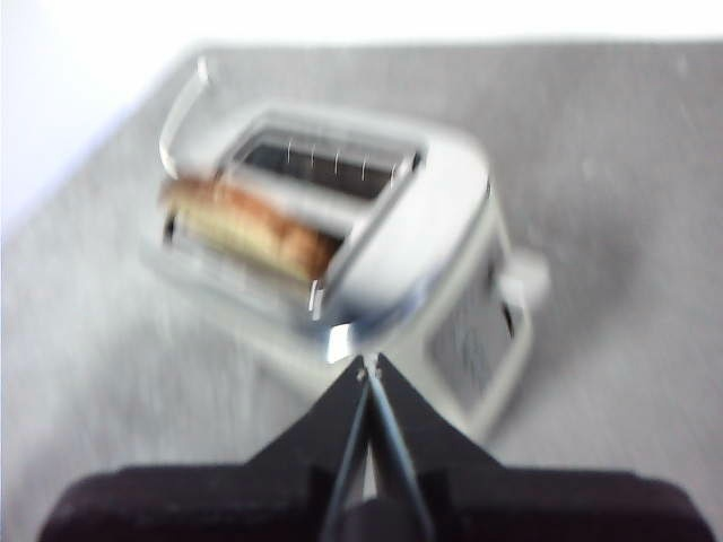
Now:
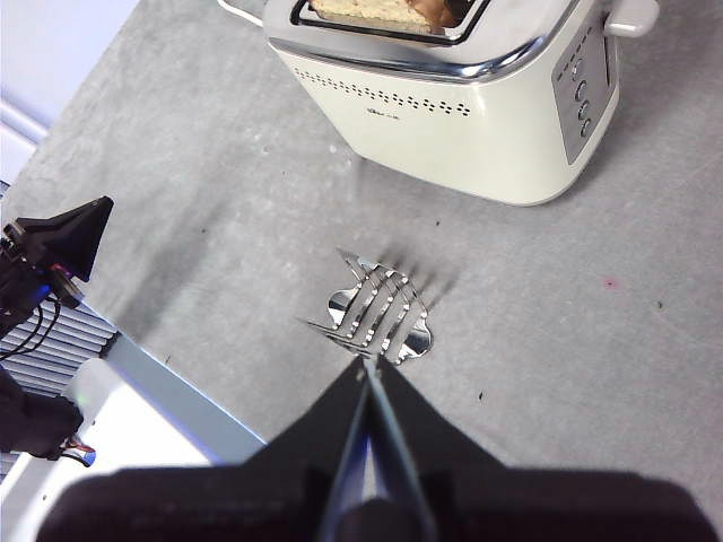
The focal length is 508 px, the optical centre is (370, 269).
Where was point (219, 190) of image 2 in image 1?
[114, 371]
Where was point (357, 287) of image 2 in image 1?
hidden
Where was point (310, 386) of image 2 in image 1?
out of view
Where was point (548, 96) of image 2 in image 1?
[423, 364]
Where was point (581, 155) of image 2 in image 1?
[484, 403]
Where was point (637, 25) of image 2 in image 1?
[525, 291]
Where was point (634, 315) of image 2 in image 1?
out of view
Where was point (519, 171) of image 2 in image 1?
hidden
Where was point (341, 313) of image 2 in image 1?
out of view
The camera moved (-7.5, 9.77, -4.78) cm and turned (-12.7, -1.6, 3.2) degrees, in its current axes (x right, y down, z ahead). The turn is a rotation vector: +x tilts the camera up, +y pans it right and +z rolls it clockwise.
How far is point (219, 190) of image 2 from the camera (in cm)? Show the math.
Match in image 1: (114, 371)
Lens distortion: small
Without the rotation = (114, 371) rotated by (12.7, 1.6, -3.2) degrees = (140, 270)
Parallax in y = 270 - 190 = 80 px
Pixels from centre = 270 - 269 = 1 px
Depth = (focal length * move down - pixels from centre * move ahead) / parallax = (508 * 9.77 - 1 * (-4.78)) / 80 = (4963.16 - (-4.78)) / 80 = 4967.94 / 80 = 62.1 cm
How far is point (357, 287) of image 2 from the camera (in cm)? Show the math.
Match in image 1: hidden, so can't triangulate
Depth: about 48.6 cm
